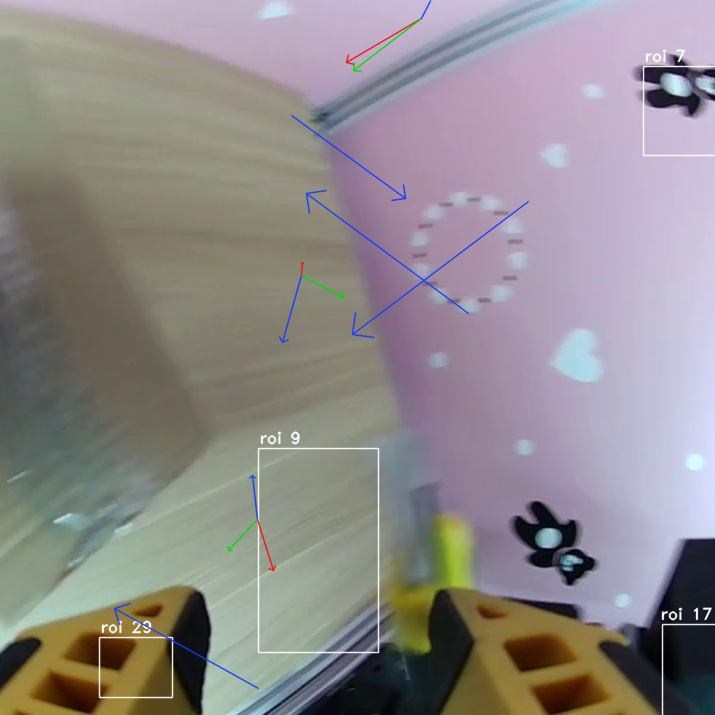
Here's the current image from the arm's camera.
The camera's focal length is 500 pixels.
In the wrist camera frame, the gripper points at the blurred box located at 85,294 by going up.
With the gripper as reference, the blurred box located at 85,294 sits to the left.
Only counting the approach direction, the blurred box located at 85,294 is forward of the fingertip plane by 5 in.
